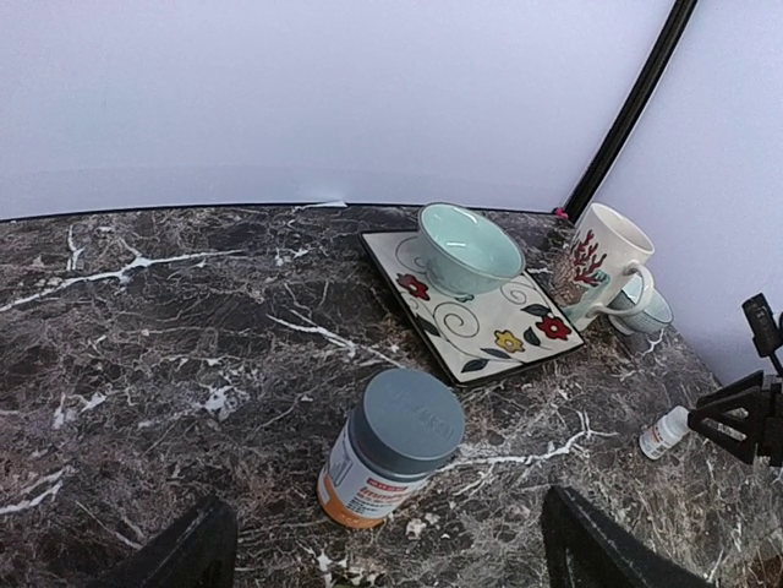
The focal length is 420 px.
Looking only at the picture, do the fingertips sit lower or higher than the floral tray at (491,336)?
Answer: Lower
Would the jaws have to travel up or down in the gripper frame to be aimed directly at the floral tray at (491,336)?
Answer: Down
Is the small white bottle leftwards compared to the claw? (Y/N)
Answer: N
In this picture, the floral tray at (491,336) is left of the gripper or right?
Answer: Right
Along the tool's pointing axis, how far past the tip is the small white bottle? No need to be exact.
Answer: 8 inches
